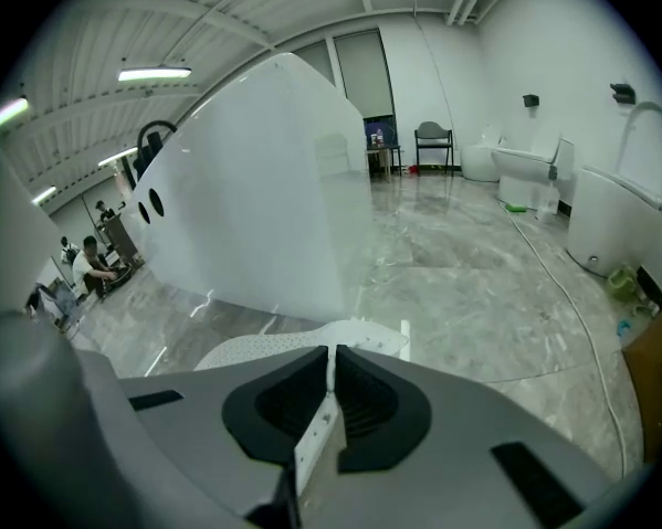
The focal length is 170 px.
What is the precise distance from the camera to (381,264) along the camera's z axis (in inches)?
25.15

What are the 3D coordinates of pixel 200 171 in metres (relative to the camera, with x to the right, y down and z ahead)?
(-0.278, -0.197, 0.276)

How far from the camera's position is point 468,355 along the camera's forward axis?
30.0 cm

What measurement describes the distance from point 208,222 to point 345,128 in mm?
431

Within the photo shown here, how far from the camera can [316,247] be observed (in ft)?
1.038

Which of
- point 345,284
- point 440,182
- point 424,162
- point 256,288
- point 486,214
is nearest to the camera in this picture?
point 345,284

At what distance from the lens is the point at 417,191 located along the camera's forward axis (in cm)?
139.3

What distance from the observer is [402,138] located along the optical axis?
7.323 feet

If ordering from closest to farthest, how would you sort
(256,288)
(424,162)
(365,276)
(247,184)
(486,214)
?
(247,184), (256,288), (365,276), (486,214), (424,162)

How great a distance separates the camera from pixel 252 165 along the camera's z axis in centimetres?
24.2

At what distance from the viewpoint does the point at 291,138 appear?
202 mm

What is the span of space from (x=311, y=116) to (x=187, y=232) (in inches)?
19.22

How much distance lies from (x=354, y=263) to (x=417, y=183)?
1754mm

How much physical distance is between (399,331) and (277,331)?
35.1 cm

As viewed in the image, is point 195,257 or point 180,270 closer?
point 195,257

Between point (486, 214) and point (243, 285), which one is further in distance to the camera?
point (486, 214)

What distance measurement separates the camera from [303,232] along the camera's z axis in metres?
0.302

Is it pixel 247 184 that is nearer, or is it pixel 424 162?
pixel 247 184

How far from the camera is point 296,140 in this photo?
0.665 ft

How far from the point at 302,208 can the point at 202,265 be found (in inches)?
19.23

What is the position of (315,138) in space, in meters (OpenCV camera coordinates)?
(-0.025, -0.199, 0.227)

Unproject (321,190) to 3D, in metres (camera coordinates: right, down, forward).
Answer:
(-0.016, -0.118, 0.252)

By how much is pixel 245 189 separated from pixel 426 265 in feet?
2.026
